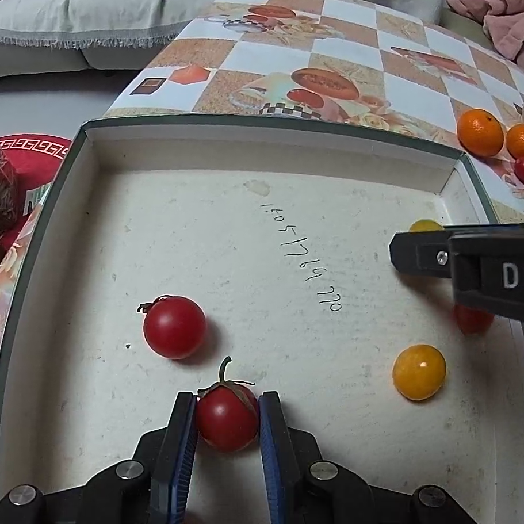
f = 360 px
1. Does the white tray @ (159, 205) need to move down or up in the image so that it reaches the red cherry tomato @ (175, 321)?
down
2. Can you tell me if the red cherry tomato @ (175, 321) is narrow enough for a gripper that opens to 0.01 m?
no
